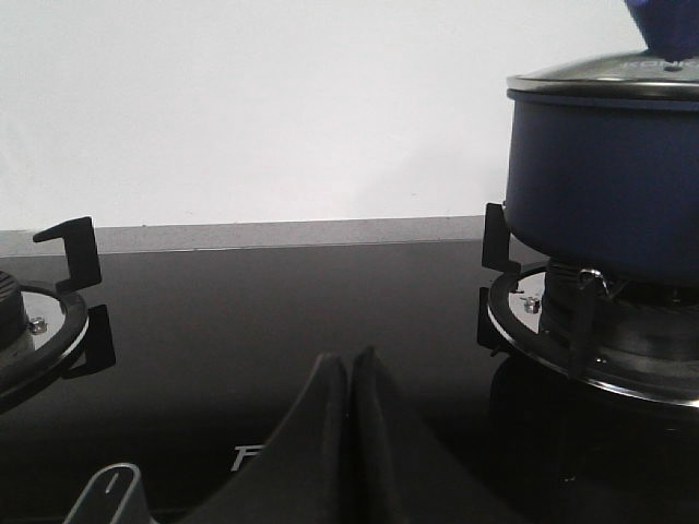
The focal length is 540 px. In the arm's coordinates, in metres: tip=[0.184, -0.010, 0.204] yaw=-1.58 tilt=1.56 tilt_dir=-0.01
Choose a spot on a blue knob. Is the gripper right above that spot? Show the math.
Blue knob: pixel (666, 26)
Where the gripper would land: below the image
Error right in the image ~ 0.163 m
Error up in the image ~ 0.192 m
Image right, in the arm's axes = (cos(yaw), sin(yaw)) = (cos(-1.58), sin(-1.58)) = (-0.009, -1.000)
Image up, in the arm's axes = (-sin(yaw), cos(yaw)) = (1.000, -0.009)
Move = error right * image right + error up * image up = 0.163 * (-0.009, -1.000) + 0.192 * (1.000, -0.009) = (0.191, -0.165) m
New position = tip + move = (0.184, -0.010) + (0.191, -0.165) = (0.375, -0.175) m
Distance to move = sqrt(0.191**2 + (-0.165)**2) = 0.252 m
Lined up (within 0.02 m)? 0.252 >= 0.02, so no
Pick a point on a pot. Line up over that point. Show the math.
Pot: pixel (606, 186)
Where the gripper would land: below the image
Error right in the image ~ 0.121 m
Error up in the image ~ 0.144 m
Image right, in the arm's axes = (cos(yaw), sin(yaw)) = (cos(-1.58), sin(-1.58)) = (-0.009, -1.000)
Image up, in the arm's axes = (-sin(yaw), cos(yaw)) = (1.000, -0.009)
Move = error right * image right + error up * image up = 0.121 * (-0.009, -1.000) + 0.144 * (1.000, -0.009) = (0.143, -0.122) m
New position = tip + move = (0.184, -0.010) + (0.143, -0.122) = (0.327, -0.132) m
Distance to move = sqrt(0.143**2 + (-0.122)**2) = 0.188 m
Lined up before moving (within 0.02 m)? 0.188 >= 0.02, so no
